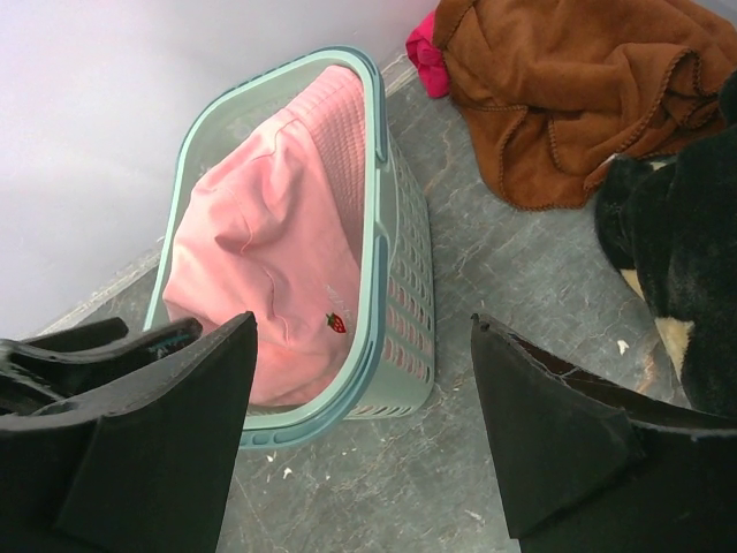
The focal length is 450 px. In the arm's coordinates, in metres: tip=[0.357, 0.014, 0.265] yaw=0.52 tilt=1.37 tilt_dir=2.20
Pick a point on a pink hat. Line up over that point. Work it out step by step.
Pink hat: pixel (267, 239)
Where the gripper would land: (518, 425)
Error right in the picture: about -0.107 m
Error up in the picture: about 0.101 m
Picture right, in the arm's axes = (cos(yaw), sin(yaw)) = (cos(0.52), sin(0.52)) = (0.868, 0.497)
Picture up, in the arm's axes = (-sin(yaw), cos(yaw)) = (-0.497, 0.868)
Move = error right * picture right + error up * picture up = -0.107 * (0.868, 0.497) + 0.101 * (-0.497, 0.868) = (-0.143, 0.034) m
New position = tip + move = (0.357, 0.014) + (-0.143, 0.034) = (0.214, 0.048) m
Length of the move = sqrt((-0.143)^2 + 0.034^2) = 0.147 m
Already lined up (within 0.02 m)? 0.147 >= 0.02, so no
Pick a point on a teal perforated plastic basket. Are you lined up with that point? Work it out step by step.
Teal perforated plastic basket: pixel (385, 379)
Where the gripper would land: (518, 425)
Error right in the picture: about -0.055 m
Error up in the picture: about 0.017 m
Picture right, in the arm's axes = (cos(yaw), sin(yaw)) = (cos(0.52), sin(0.52)) = (0.868, 0.497)
Picture up, in the arm's axes = (-sin(yaw), cos(yaw)) = (-0.497, 0.868)
Move = error right * picture right + error up * picture up = -0.055 * (0.868, 0.497) + 0.017 * (-0.497, 0.868) = (-0.056, -0.013) m
New position = tip + move = (0.357, 0.014) + (-0.056, -0.013) = (0.301, 0.001) m
Length of the move = sqrt((-0.056)^2 + (-0.013)^2) = 0.057 m
Lined up (within 0.02 m)? 0.057 >= 0.02, so no
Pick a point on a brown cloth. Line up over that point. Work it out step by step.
Brown cloth: pixel (564, 85)
Where the gripper would land: (518, 425)
Error right in the picture: about 0.090 m
Error up in the picture: about 0.256 m
Picture right, in the arm's axes = (cos(yaw), sin(yaw)) = (cos(0.52), sin(0.52)) = (0.868, 0.497)
Picture up, in the arm's axes = (-sin(yaw), cos(yaw)) = (-0.497, 0.868)
Move = error right * picture right + error up * picture up = 0.090 * (0.868, 0.497) + 0.256 * (-0.497, 0.868) = (-0.049, 0.267) m
New position = tip + move = (0.357, 0.014) + (-0.049, 0.267) = (0.308, 0.281) m
Length of the move = sqrt((-0.049)^2 + 0.267^2) = 0.271 m
Already lined up (within 0.02 m)? 0.271 >= 0.02, so no
